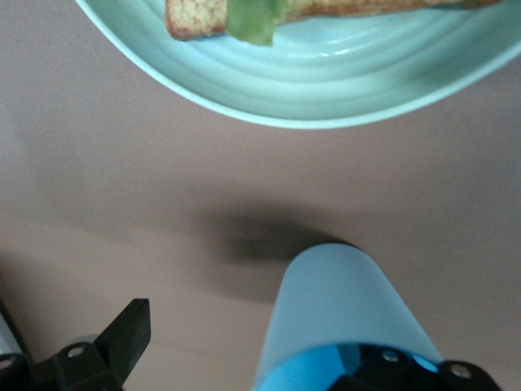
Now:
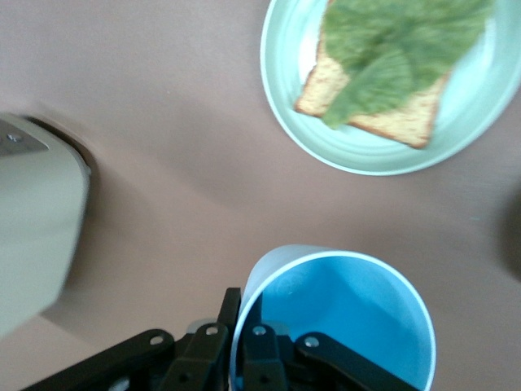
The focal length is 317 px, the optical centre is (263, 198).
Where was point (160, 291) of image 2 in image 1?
[149, 368]
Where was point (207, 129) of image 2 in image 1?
[71, 138]
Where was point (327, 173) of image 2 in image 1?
[304, 138]
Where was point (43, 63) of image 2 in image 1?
out of view
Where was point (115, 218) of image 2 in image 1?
[43, 303]
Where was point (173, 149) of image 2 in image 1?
[47, 189]
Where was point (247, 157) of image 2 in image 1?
[155, 161]
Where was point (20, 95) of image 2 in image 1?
out of view
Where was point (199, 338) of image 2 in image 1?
on the gripper
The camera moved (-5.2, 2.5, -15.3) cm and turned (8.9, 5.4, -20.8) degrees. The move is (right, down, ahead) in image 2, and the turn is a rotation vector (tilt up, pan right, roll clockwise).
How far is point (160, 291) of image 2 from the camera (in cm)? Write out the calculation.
Same point in image 1: (149, 368)
Lens distortion: small
With the camera's turn undone = (149, 368) rotated by (-8.9, -5.4, 20.8) degrees = (30, 380)
Disparity in x = 30 − 160 = -130 px
Pixels from centre = 30 − 263 = -233 px
Depth = (focal length × move right − pixels from centre × move ahead) / disparity = (317 × (-5.2) − (-233) × (-15.3)) / (-130) = (-1648.4 − 3564.9) / (-130) = -5213.3 / (-130) = 40.1 cm
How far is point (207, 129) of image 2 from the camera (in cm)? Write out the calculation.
Same point in image 1: (71, 138)
Lens distortion: small
With the camera's turn undone = (71, 138) rotated by (-8.9, -5.4, 20.8) degrees = (63, 114)
Disparity in x = 63 − 207 = -144 px
Pixels from centre = 63 − 263 = -200 px
Depth = (focal length × move right − pixels from centre × move ahead) / disparity = (317 × (-5.2) − (-200) × (-15.3)) / (-144) = (-1648.4 − 3060) / (-144) = -4708.4 / (-144) = 32.7 cm
